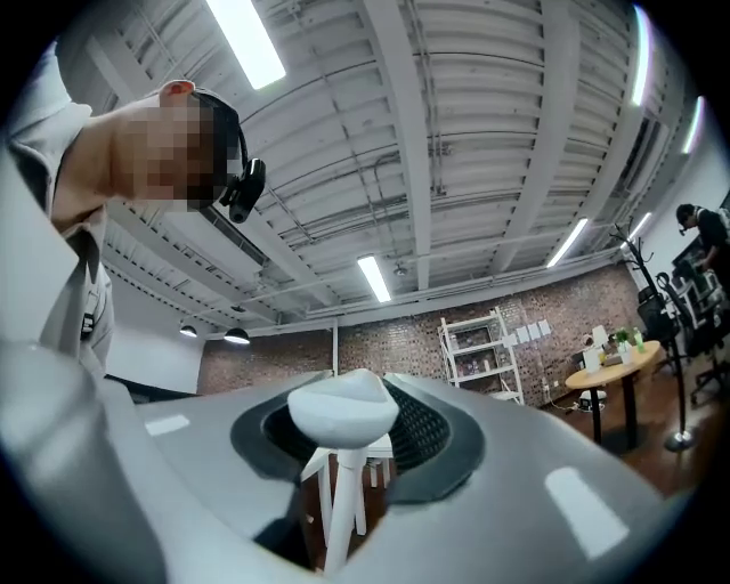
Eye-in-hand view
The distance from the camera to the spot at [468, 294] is 3.27 m.
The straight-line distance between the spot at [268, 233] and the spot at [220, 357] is 5.35 m.
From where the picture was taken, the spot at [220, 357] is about 4.66 m away.
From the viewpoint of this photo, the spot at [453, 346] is 2.46 m away.
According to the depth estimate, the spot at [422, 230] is 1.89 m from the camera.
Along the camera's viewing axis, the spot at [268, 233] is 2.04 m out.
